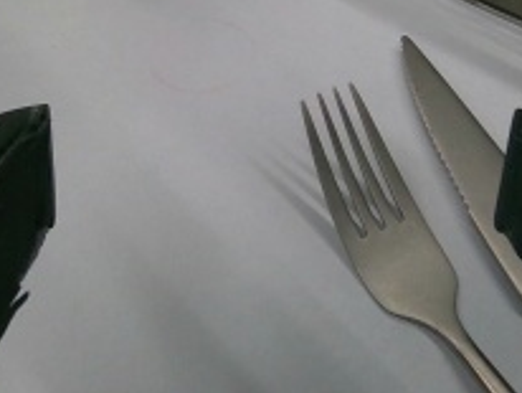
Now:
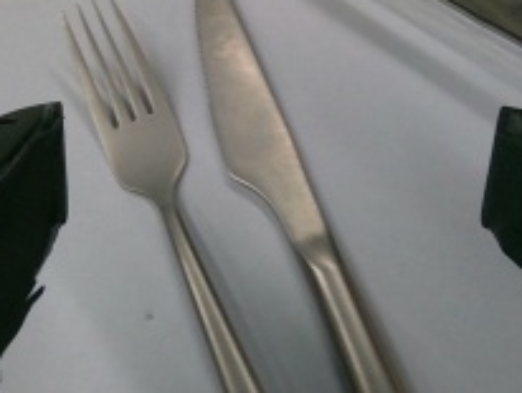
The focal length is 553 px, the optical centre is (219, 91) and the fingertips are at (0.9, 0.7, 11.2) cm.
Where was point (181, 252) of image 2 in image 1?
[492, 390]
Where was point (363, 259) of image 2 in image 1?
out of view
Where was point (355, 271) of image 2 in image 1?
out of view
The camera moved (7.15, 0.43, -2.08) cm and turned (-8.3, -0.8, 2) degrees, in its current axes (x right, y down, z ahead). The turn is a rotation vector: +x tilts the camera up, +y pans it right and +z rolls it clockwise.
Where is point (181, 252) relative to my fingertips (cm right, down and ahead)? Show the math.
Match in image 1: (492, 390)
Lens distortion: small
Corrected for the turn = (492, 390) rotated by (8.3, 0.8, -2) degrees = (493, 286)
Shift in x = 493 - 181 = 312 px
Pixels from centre = 493 - 219 = 274 px
Depth = (focal length * move right - pixels from centre * move ahead) / shift = (553 * 7.15 - 274 * (-2.08)) / 312 = (3953.95 - (-569.92)) / 312 = 4523.87 / 312 = 14.5 cm
Right of the camera = (x - centre x) * depth / focal length = (181 - 219) * 14.5 / 553 = -1.0 cm
Down from the camera = (y - centre y) * depth / focal length = (252 - 91) * 14.5 / 553 = 4.2 cm
From the fingertips = (right, down, depth) - fingertips = (-1.0, 4.2, 14.5) - (0.9, 0.7, 11.2) = (-1.9, 3.5, 3.3) cm
If I closed now, would that point be between the fingertips? no
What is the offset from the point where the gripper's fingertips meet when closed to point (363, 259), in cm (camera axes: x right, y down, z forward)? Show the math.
Match in image 1: out of view, so can't triangulate
Depth ≈ 13.7 cm
Right of the camera = (x - centre x) * depth / focal length = (363 - 219) * 13.7 / 553 = 3.6 cm
Down from the camera = (y - centre y) * depth / focal length = (259 - 91) * 13.7 / 553 = 4.2 cm
From the fingertips = (right, down, depth) - fingertips = (3.6, 4.2, 13.7) - (0.9, 0.7, 11.2) = (2.7, 3.5, 2.5) cm
If I closed now, would that point be between the fingertips? no
